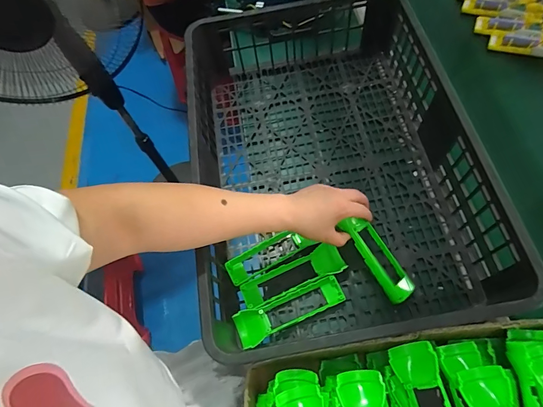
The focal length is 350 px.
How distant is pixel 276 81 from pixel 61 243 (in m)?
0.595

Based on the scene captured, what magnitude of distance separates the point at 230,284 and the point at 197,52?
1.487ft

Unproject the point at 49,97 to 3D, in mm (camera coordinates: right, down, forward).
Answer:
(-473, -227, 745)

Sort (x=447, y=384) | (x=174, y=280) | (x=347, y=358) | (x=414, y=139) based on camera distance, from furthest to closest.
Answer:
1. (x=174, y=280)
2. (x=414, y=139)
3. (x=347, y=358)
4. (x=447, y=384)

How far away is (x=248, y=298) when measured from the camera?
536 mm

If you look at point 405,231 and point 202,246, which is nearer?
point 202,246

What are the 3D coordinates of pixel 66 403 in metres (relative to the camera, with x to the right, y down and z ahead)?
(-0.116, 0.114, 0.202)

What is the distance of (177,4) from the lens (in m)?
1.237

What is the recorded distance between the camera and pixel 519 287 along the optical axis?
1.342 feet

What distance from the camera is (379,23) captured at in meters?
0.711

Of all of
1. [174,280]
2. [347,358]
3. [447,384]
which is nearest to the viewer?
[447,384]

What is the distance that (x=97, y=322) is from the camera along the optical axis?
10.07 inches

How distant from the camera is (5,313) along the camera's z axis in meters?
0.196

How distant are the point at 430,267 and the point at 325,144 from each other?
0.286m

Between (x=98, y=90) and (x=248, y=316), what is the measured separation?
0.735m

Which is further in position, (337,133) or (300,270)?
(337,133)

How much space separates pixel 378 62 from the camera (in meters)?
0.735

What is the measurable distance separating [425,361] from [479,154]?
0.284 m

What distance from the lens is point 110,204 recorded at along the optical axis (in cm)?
34.4

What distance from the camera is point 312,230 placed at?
1.498 ft

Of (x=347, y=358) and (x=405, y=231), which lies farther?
(x=405, y=231)

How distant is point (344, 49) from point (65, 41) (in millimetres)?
621

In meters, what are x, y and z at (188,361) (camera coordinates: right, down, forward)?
(-0.121, 0.232, 0.516)
